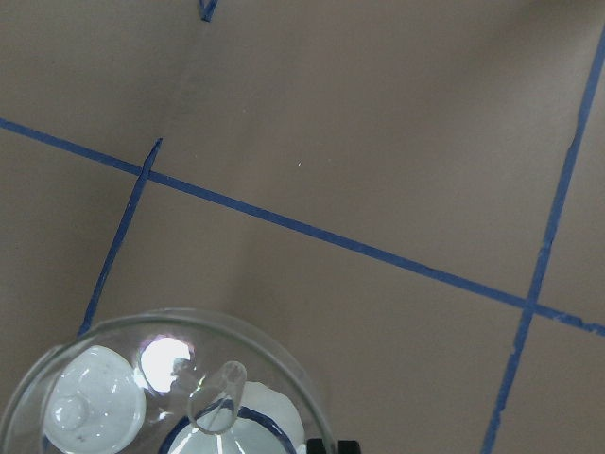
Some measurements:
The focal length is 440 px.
| depth to the point at (295, 321) | 0.400 metres |
| the point at (354, 167) distance from lens | 0.402 metres |
| range to the point at (155, 138) | 0.426 metres |
| viewer distance to the point at (365, 419) | 0.389 metres |
| camera-to-point at (473, 376) distance | 0.380 metres |
| estimated 3D distance, the point at (473, 376) to the point at (155, 138) | 0.365 metres |
| lens-to-point at (185, 178) distance | 0.420 metres |
